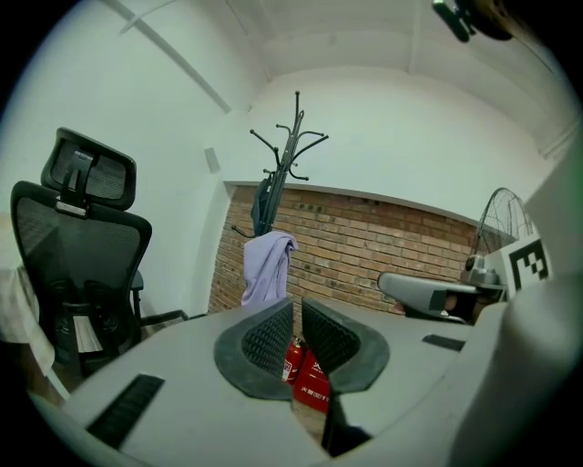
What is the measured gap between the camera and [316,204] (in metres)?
0.940

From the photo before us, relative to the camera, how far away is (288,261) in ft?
1.694

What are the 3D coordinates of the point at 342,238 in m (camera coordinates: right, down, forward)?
(0.313, 0.041, 0.846)

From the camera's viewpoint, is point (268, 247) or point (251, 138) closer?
point (268, 247)

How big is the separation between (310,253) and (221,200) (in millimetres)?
910

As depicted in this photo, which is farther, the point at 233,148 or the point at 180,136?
the point at 233,148

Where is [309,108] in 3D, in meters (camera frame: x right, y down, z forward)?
(0.140, -1.058, 0.944)

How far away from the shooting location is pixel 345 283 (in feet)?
2.601

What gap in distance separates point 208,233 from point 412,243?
1.521 metres

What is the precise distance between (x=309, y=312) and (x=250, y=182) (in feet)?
3.580

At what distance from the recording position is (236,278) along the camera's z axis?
3.496ft

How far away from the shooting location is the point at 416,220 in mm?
694

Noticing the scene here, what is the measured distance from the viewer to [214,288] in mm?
1130

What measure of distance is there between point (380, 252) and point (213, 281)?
4.521 feet

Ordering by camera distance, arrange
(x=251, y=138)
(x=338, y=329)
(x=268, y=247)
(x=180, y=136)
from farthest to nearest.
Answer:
(x=251, y=138), (x=180, y=136), (x=268, y=247), (x=338, y=329)

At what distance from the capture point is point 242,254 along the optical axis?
3.556 ft

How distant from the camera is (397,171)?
0.658 metres

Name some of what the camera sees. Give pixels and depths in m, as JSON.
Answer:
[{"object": "lilac garment", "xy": [267, 269], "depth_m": 0.456}, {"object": "rack", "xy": [291, 150], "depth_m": 0.573}]
